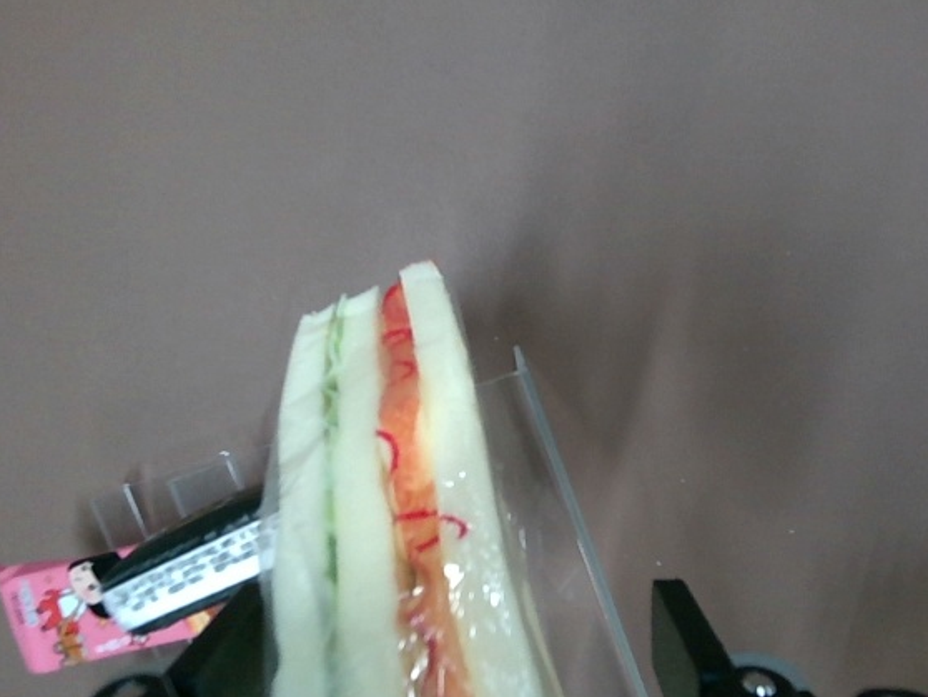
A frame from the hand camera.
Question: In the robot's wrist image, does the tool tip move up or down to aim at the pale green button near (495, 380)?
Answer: not visible

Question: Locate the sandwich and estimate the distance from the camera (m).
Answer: (408, 566), 0.133 metres

